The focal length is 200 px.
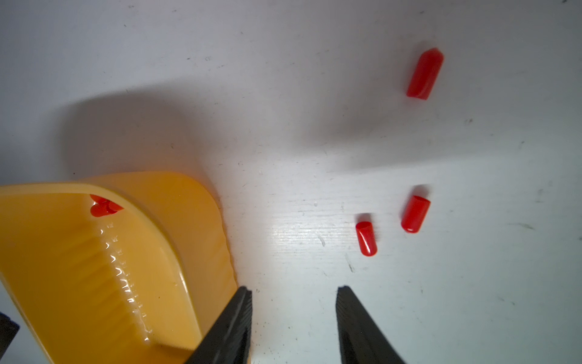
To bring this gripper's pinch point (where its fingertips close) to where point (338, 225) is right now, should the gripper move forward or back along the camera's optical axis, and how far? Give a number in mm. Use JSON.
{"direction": "forward", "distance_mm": 59}

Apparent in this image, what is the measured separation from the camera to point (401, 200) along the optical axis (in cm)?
14.0

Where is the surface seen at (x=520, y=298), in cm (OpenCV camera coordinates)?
(16.1, 7.7, 14.3)

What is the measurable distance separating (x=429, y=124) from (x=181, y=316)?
27.8cm

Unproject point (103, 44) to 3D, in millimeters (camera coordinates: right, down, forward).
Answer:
(-140, -95, 152)

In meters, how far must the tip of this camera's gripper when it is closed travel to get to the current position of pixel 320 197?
0.071

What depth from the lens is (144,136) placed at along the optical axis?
16.7cm

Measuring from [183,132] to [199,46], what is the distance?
0.058 m

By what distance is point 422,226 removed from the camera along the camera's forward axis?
0.466ft

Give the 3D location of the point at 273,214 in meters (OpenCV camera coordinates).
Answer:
(-0.014, 0.025, 0.163)

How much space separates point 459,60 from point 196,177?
0.619 feet

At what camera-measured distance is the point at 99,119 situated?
17.2 cm

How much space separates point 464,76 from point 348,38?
6.7cm

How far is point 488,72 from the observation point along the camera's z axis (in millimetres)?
111

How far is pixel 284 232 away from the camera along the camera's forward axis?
0.166m

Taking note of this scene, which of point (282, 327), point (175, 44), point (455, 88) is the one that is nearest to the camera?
point (455, 88)

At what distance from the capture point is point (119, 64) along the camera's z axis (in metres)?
0.153

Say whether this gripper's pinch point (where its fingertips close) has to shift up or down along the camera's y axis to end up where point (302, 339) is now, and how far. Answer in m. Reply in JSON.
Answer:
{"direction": "down", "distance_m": 0.093}

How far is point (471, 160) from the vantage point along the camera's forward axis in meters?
0.124

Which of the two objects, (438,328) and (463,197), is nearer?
(463,197)

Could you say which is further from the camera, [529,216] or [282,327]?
[282,327]

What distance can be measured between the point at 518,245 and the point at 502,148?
0.064 metres

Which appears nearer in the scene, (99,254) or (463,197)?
(463,197)

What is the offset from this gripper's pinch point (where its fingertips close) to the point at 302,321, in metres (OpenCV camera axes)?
(0.011, 0.071, 0.094)

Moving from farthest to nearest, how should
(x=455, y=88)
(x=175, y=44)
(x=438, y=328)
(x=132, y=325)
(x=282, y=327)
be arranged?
(x=132, y=325) > (x=282, y=327) > (x=438, y=328) > (x=175, y=44) > (x=455, y=88)

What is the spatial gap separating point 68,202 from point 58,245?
3.5 centimetres

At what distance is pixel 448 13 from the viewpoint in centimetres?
10.7
